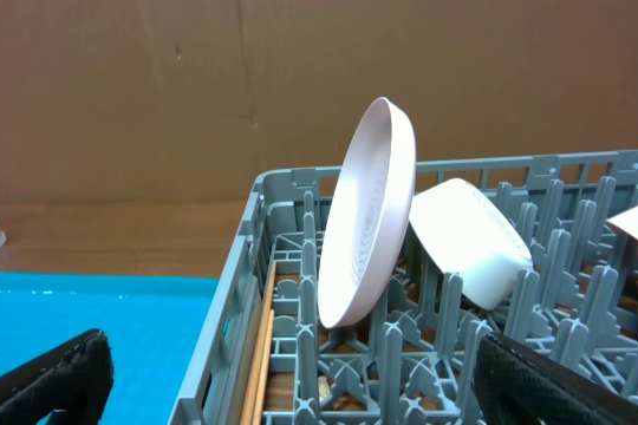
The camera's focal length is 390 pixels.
(1) gripper pushed 72 millimeters where it points... still short of the chopsticks at <264, 342>?
[A] Yes [B] No
Solution: A
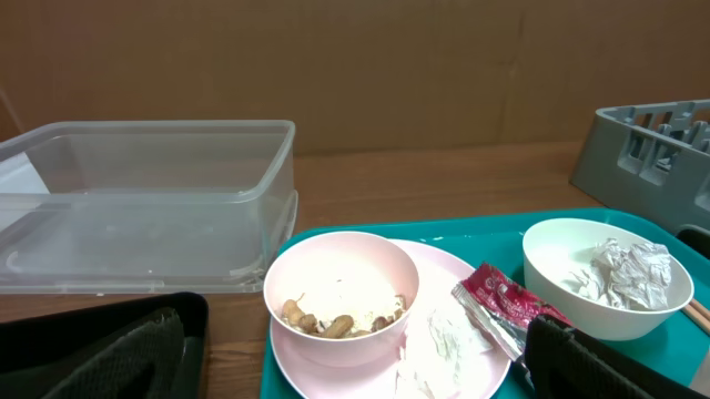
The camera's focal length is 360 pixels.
(2) gripper pushed 90 millimeters where it points... still short of the tissue bowl at <606, 276>?
[A] Yes [B] No
Solution: A
